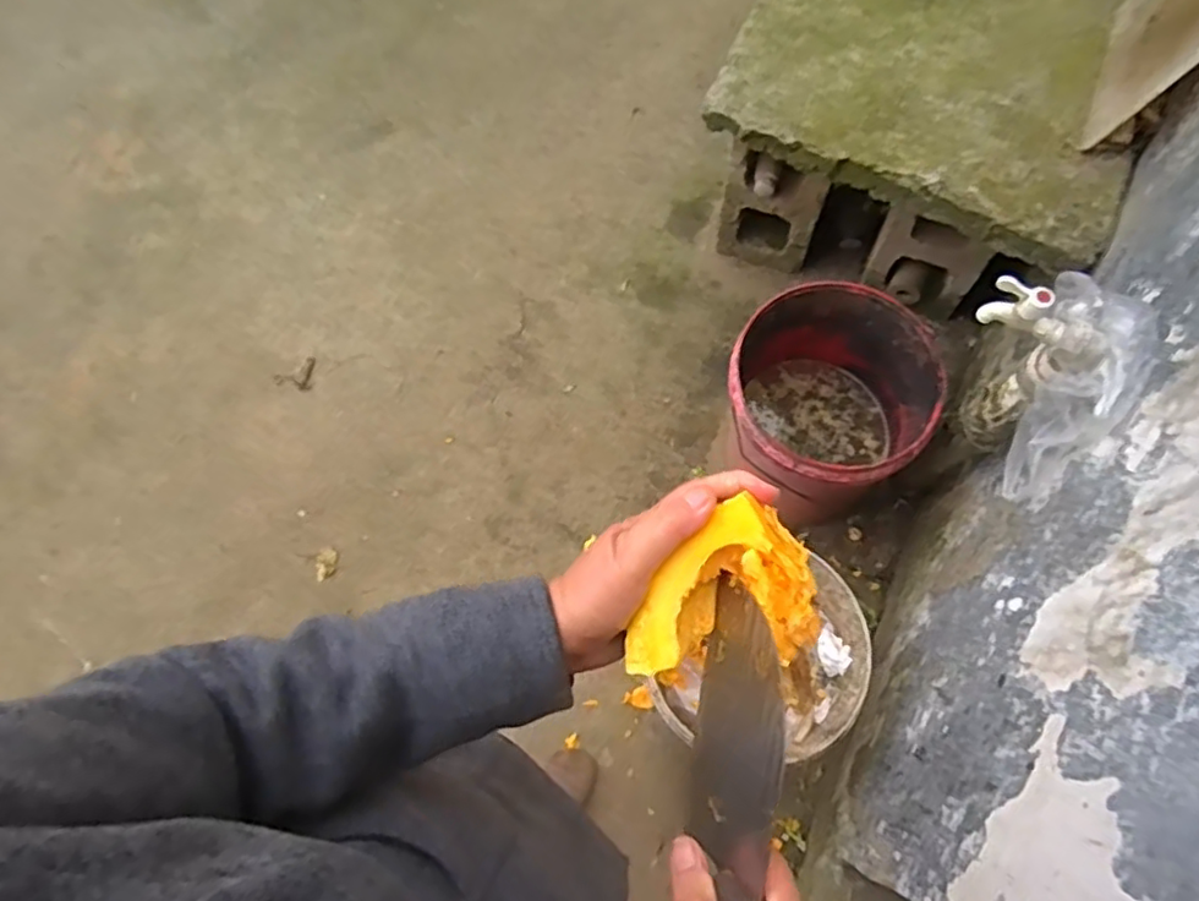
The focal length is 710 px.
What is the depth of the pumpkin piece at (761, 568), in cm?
38.8
